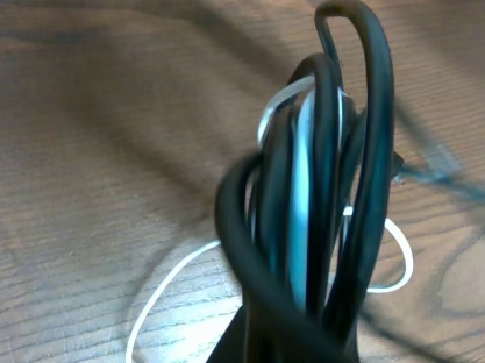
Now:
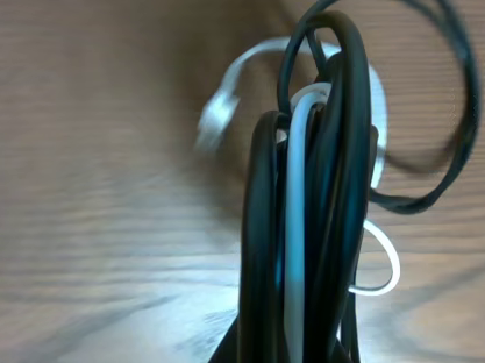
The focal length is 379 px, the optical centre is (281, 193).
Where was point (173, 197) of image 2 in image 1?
[90, 270]
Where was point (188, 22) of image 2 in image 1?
[76, 98]
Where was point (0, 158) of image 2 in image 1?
out of view
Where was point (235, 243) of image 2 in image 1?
[162, 301]
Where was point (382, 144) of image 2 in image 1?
hidden
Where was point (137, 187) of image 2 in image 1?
[49, 268]
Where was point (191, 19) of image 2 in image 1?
[78, 95]
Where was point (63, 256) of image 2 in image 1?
out of view
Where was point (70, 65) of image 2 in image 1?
out of view
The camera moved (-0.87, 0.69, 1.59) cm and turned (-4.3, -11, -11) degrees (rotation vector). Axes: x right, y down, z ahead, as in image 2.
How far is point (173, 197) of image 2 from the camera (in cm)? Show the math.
In image 1: (90, 270)
Lens distortion: small
With the camera's turn undone = (90, 270) rotated by (4.3, 11, 11) degrees = (168, 208)
Disparity in y = 208 - 197 = 11 px
Pixels from centre = 208 - 193 = 15 px
Depth = (focal length · move down - pixels from centre · move ahead) / disparity = (379 · 0.69 - 15 · 1.59) / 11 = (261.51 - 23.85) / 11 = 237.66 / 11 = 21.6 cm
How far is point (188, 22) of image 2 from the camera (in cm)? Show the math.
In image 1: (76, 98)
Lens distortion: small
With the camera's turn undone = (76, 98) rotated by (4.3, 11, 11) degrees = (181, 47)
Disparity in y = 47 - 22 = 25 px
Pixels from centre = 47 - 193 = -146 px
Depth = (focal length · move down - pixels from centre · move ahead) / disparity = (379 · 0.69 - (-146) · 1.59) / 25 = (261.51 - (-232.14)) / 25 = 493.65 / 25 = 19.7 cm
